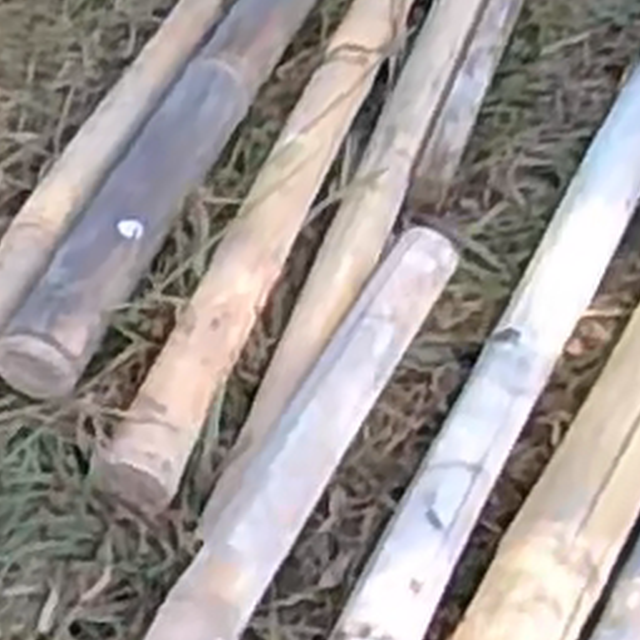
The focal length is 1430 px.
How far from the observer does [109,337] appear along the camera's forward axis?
1264 mm

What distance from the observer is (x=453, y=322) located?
1373 mm

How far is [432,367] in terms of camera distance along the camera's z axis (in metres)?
1.330

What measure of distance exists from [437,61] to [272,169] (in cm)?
27.9

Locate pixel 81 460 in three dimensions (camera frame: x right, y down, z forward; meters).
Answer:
(-0.196, 0.116, 1.161)

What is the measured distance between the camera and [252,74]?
4.887 ft

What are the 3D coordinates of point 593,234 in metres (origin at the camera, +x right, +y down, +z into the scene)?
(0.274, -0.085, 1.473)

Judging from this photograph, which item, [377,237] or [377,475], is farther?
[377,237]

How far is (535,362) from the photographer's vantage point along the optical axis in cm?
129.2

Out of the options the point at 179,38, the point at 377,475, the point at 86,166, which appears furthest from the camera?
the point at 179,38

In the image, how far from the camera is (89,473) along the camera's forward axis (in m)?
1.152

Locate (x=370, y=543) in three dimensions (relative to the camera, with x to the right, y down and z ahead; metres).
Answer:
(0.041, 0.185, 1.186)

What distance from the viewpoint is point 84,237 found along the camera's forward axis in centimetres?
130.6

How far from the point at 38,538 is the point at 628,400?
1.771ft

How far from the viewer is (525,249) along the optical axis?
147.0 centimetres

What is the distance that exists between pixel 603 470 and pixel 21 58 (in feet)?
2.340

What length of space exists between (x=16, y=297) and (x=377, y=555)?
0.400 meters

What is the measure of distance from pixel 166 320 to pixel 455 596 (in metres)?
0.348

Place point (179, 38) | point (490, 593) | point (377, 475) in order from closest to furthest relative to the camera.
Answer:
1. point (490, 593)
2. point (377, 475)
3. point (179, 38)

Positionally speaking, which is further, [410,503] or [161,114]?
[161,114]

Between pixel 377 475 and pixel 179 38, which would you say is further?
pixel 179 38

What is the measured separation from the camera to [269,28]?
157.7 centimetres

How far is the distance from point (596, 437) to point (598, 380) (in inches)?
2.91
